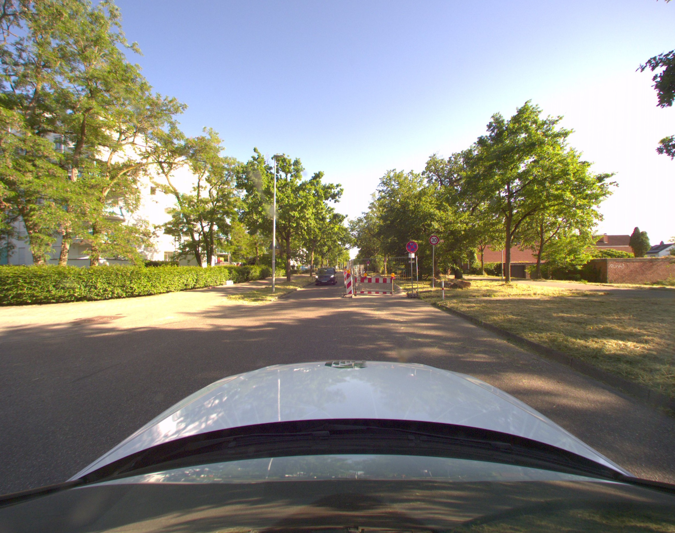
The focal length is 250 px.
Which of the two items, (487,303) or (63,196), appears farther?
(63,196)

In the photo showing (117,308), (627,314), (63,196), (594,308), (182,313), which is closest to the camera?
(627,314)

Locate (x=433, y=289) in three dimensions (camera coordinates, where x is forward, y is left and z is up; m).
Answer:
(14.06, -5.06, -1.36)

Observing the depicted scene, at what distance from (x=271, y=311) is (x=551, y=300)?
10.5 metres

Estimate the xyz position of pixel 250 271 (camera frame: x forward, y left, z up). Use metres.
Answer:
(25.65, 9.32, -0.69)

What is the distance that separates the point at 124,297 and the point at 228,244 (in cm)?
1599

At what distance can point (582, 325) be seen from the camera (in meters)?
5.63

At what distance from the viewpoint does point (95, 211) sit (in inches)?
598

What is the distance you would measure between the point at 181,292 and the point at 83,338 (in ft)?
31.1

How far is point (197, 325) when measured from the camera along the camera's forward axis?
23.7 ft

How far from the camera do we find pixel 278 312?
915cm

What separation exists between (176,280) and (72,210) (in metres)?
8.89

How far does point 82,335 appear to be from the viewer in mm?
6398

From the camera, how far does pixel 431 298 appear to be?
39.6 ft

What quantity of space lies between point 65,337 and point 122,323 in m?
1.46

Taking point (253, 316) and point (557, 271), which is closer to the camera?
point (253, 316)

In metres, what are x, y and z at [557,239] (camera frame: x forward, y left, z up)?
(25.86, -22.03, 2.59)

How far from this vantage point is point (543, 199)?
1350 cm

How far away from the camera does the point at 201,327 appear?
274 inches

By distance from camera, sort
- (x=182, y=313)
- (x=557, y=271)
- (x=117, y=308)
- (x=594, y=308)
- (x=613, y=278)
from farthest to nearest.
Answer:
(x=557, y=271)
(x=613, y=278)
(x=117, y=308)
(x=182, y=313)
(x=594, y=308)

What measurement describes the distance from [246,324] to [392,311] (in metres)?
4.75

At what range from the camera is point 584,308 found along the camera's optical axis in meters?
7.89
